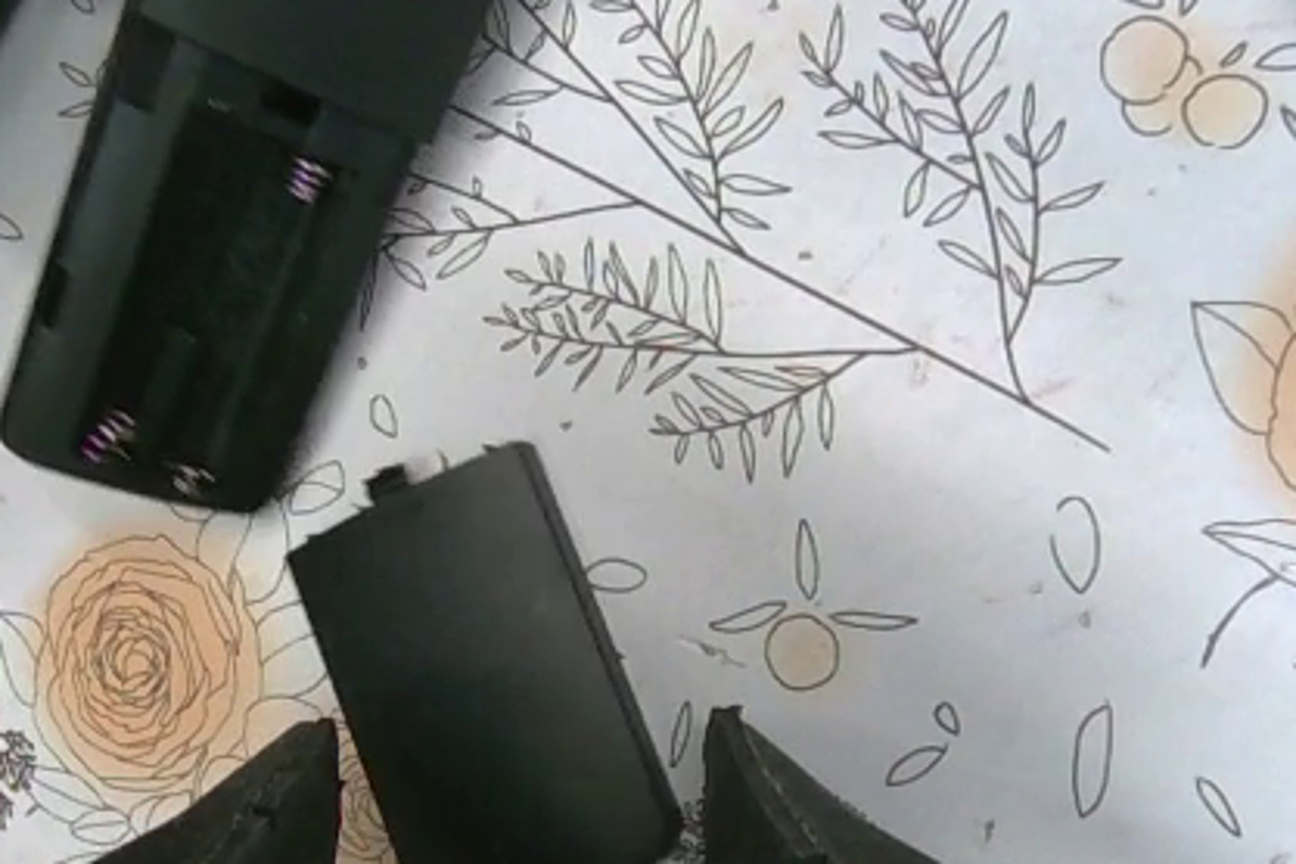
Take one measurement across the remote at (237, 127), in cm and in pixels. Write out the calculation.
Physical size ≈ 3.6 cm
Opposite edges: (102, 73), (400, 192)
Size in pixels = sqrt((400 - 102)^2 + (192 - 73)^2) = 321 px
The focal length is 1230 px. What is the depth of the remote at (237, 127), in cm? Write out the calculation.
Distance from the camera = focal length * physical size / size in pixels = 1230 * 3.6 / 321 = 13.8 cm
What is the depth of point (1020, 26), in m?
0.139
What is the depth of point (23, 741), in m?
0.191
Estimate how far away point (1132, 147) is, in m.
0.136
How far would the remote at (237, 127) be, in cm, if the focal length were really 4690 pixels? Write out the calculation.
Distance from the camera = focal length * physical size / size in pixels = 4690 * 3.6 / 321 = 52.6 cm
